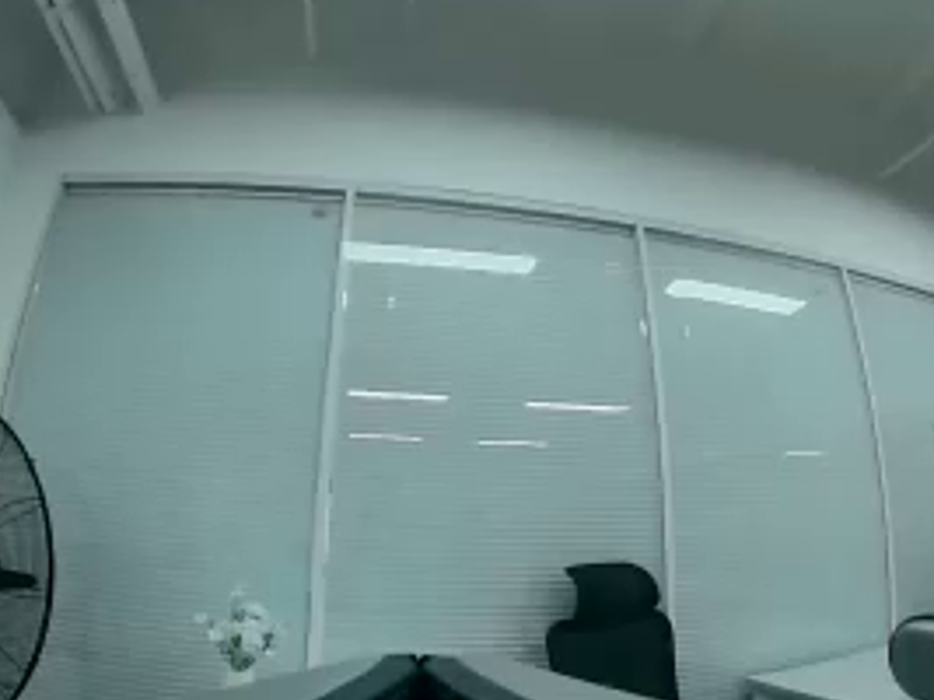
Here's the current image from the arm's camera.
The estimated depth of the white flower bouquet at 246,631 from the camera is eighty-four centimetres.
